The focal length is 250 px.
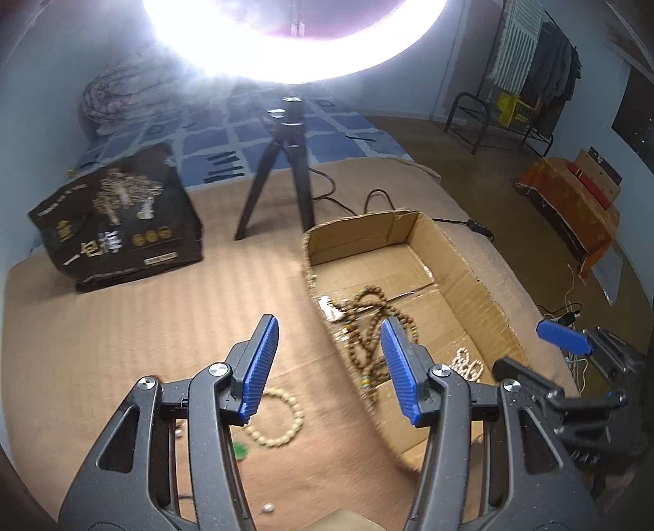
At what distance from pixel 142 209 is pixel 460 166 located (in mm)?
1539

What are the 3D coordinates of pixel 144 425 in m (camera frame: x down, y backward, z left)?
(0.049, -0.046, 0.054)

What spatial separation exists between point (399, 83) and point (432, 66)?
33.1 cm

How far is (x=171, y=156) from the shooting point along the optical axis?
0.211 meters

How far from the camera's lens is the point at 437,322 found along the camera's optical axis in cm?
28.0

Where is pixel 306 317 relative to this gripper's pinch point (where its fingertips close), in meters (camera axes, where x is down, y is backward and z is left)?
(0.033, -0.145, 0.024)

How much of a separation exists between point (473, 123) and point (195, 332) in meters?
2.606

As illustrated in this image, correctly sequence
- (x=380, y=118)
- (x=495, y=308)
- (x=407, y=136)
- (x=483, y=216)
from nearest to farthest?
(x=495, y=308)
(x=483, y=216)
(x=407, y=136)
(x=380, y=118)

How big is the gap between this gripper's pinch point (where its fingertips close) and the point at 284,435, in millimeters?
151

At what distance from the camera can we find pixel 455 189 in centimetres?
111.8

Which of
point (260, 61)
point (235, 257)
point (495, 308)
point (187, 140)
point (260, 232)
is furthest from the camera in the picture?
point (187, 140)

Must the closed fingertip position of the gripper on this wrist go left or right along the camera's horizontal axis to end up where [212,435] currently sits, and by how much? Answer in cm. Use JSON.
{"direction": "left", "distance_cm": 3.0}

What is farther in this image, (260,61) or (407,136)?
(407,136)

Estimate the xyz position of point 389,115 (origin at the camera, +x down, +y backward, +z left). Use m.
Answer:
(-1.086, -1.668, -0.470)

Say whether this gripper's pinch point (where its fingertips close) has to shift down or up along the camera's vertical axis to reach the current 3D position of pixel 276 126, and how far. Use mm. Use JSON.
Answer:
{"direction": "up", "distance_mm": 166}

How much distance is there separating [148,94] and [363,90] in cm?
136.1

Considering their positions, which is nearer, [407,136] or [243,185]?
[243,185]

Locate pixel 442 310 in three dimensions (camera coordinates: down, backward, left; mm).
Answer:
(67, -291, -144)

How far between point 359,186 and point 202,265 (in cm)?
29.4

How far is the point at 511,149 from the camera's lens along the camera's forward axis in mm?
1789

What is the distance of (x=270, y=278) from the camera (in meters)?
0.304

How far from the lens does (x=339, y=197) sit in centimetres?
41.2

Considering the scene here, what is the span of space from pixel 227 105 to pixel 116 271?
71.8cm

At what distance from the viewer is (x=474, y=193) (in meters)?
1.125

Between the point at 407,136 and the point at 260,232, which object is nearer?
the point at 260,232

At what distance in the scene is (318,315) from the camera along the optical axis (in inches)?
10.98

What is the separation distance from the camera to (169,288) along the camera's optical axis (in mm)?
274
